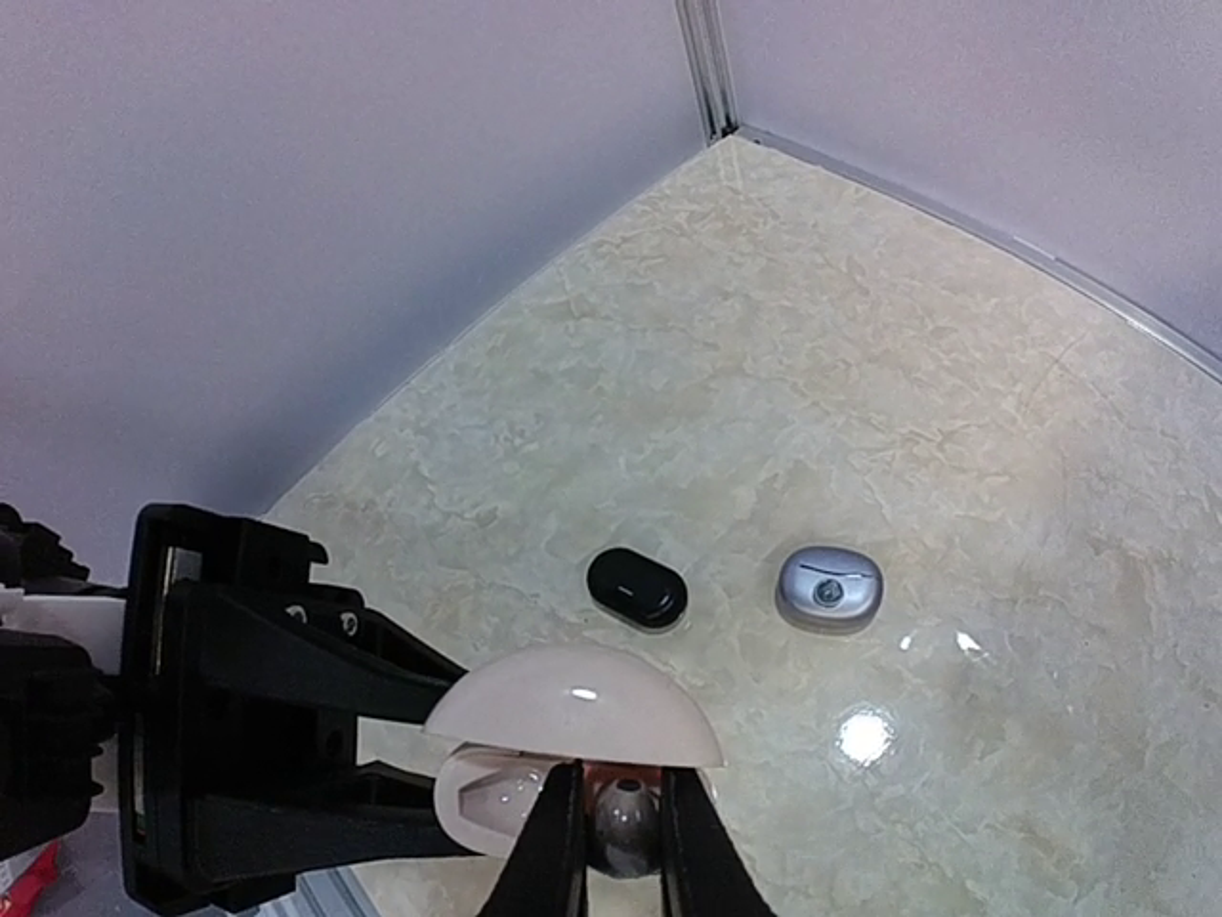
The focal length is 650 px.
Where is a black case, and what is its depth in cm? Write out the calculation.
Location: (634, 587)
Endpoints: (589, 566), (682, 613)
Span in pixels = √((682 − 589)² + (613 − 566)²) = 104 px
Real span ≈ 6.6 cm
Distance = focal length × real span ÷ span in pixels = 650 × 6.6 ÷ 104 = 41.2 cm
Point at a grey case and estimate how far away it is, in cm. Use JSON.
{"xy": [831, 587], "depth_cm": 35.4}
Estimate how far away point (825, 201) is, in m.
0.564
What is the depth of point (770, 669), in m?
0.364
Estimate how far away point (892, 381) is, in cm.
44.4
